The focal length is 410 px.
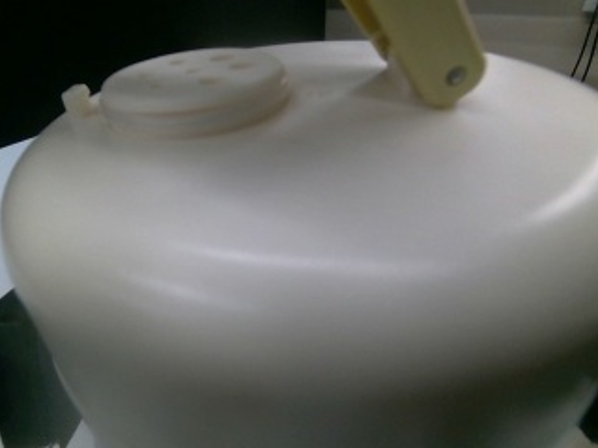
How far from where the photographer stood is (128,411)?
5.9cm

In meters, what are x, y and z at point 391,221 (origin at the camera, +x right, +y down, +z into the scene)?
(0.013, 0.000, 0.059)

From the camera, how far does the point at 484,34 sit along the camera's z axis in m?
1.19

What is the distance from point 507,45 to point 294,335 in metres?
1.37

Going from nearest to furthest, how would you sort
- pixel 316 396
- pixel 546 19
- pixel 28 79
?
pixel 316 396 → pixel 28 79 → pixel 546 19

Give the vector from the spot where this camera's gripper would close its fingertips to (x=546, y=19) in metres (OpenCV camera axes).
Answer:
(0.642, -0.539, 0.991)

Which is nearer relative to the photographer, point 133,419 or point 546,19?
point 133,419

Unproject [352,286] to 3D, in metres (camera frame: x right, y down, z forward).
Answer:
(0.007, 0.008, 0.051)

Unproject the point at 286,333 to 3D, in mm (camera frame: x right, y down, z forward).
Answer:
(-2, 13, 49)

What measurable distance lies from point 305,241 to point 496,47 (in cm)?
137.0

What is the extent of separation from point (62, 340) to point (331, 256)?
0.140ft

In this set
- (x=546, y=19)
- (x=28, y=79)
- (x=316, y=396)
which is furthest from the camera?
(x=546, y=19)

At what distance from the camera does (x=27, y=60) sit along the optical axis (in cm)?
63.9

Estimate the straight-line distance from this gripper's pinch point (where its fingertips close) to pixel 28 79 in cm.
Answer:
74.8

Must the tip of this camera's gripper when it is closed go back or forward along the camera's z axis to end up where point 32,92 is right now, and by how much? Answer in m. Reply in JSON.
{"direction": "forward", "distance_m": 0.547}

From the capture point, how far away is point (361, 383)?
0.159 ft

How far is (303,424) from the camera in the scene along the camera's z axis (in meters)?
0.05

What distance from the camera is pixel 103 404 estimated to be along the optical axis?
61mm

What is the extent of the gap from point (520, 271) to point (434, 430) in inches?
0.91

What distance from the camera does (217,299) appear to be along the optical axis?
51 mm

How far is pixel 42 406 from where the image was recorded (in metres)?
0.07

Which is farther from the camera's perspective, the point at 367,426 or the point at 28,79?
the point at 28,79

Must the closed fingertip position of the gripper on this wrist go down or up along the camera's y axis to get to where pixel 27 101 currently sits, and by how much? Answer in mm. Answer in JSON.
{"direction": "up", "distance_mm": 217}

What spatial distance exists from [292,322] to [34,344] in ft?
0.16

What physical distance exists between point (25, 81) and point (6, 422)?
2.491 ft

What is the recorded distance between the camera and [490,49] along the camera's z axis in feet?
3.97

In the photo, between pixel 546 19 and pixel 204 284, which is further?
pixel 546 19
